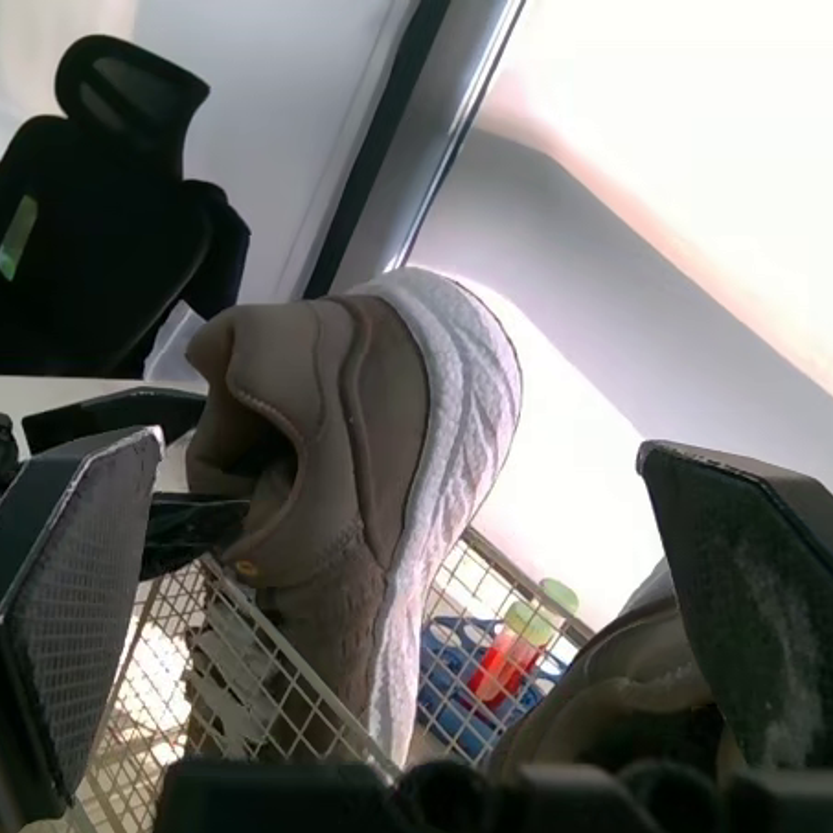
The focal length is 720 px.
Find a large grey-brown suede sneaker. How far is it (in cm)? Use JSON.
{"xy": [361, 414], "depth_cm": 24.3}
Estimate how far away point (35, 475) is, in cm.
7.6
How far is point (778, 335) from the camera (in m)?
0.84
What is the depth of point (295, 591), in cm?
26.2
